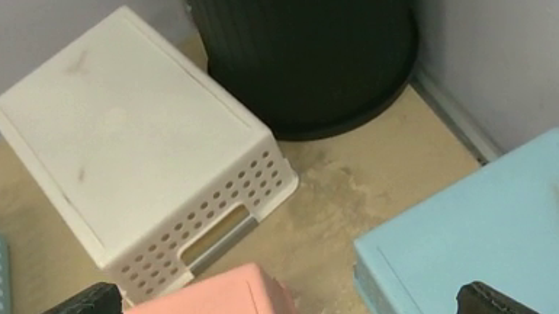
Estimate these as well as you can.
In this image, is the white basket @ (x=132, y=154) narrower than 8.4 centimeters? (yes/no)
No
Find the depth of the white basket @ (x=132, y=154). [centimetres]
52.2 centimeters
